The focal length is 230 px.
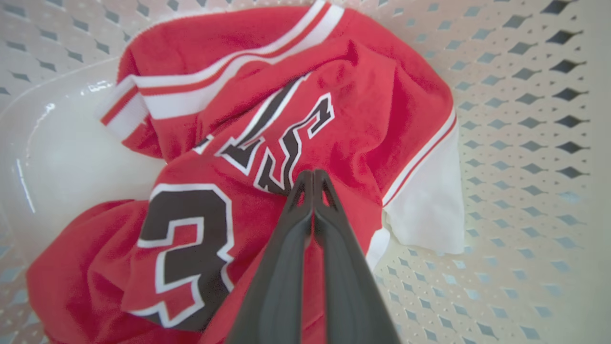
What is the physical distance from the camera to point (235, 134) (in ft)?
0.335

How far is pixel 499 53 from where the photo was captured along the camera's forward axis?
10.0 centimetres

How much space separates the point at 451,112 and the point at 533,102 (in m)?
0.034

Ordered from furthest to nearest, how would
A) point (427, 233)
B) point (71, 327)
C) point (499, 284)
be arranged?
point (427, 233) → point (499, 284) → point (71, 327)

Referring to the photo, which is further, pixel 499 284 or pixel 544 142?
pixel 499 284

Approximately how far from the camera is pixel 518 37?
92 millimetres

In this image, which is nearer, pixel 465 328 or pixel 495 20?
pixel 495 20

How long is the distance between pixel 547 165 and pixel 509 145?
0.017 m

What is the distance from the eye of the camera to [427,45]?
12.3 cm

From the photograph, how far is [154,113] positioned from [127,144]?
2.4 centimetres

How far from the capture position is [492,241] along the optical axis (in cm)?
12.9

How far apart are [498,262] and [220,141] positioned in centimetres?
15.8

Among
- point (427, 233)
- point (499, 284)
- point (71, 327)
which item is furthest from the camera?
point (427, 233)

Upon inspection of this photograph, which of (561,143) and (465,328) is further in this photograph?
(465,328)

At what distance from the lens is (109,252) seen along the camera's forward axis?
0.335 feet

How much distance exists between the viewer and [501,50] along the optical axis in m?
0.099

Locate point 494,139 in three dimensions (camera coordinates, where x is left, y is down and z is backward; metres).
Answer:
(-0.096, -0.013, -0.116)

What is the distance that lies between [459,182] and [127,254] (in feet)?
0.584

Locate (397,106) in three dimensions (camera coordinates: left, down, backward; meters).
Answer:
(-0.049, -0.031, -0.125)

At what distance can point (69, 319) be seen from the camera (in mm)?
94

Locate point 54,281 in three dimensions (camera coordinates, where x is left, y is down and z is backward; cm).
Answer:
(11.0, 5.1, -9.6)

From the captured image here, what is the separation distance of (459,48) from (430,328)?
0.155 metres

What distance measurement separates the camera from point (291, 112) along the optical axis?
0.356 ft
